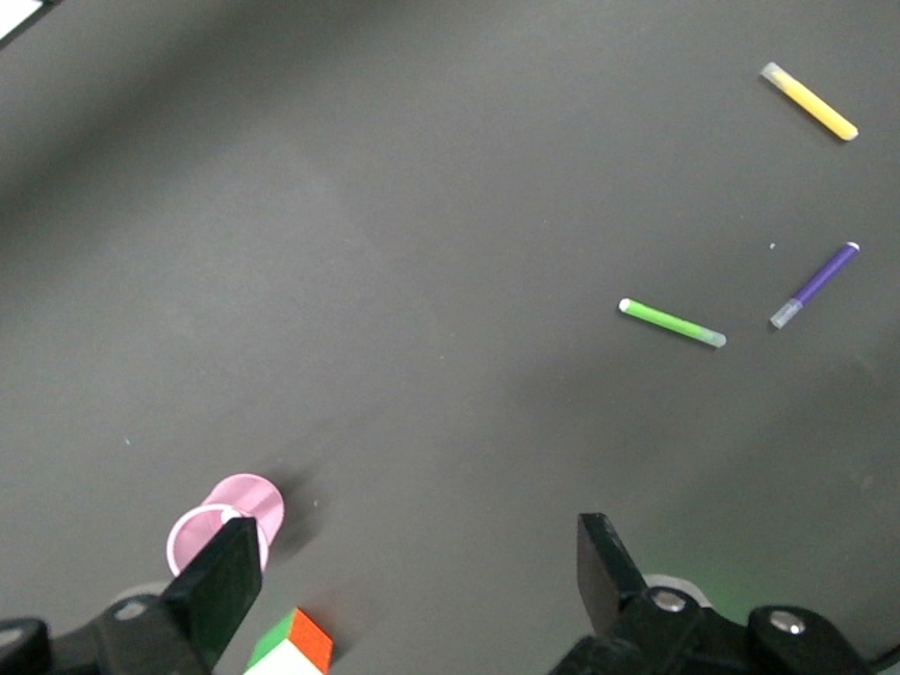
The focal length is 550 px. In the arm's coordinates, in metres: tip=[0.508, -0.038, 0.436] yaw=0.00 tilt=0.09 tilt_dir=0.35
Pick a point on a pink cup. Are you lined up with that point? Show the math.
Pink cup: pixel (245, 495)
Spot straight below the gripper: (412, 377)
Gap right in the picture ≈ -0.171 m
Gap up in the picture ≈ -0.109 m
Picture right, in the arm's axes = (cos(yaw), sin(yaw)) = (cos(0.00), sin(0.00)) = (1.000, 0.000)
Picture up, in the arm's axes = (-sin(yaw), cos(yaw)) = (0.000, 1.000)
Move = gap right × picture right + gap up × picture up = -0.171 × (1.000, 0.000) + (-0.109) × (0.000, 1.000) = (-0.171, -0.109) m
New position = tip + move = (0.508, -0.038) + (-0.171, -0.109) = (0.337, -0.147) m
Length of the move = √((-0.171)² + (-0.109)²) = 0.203 m
Lined up (within 0.02 m)? 0.203 ≥ 0.02, so no
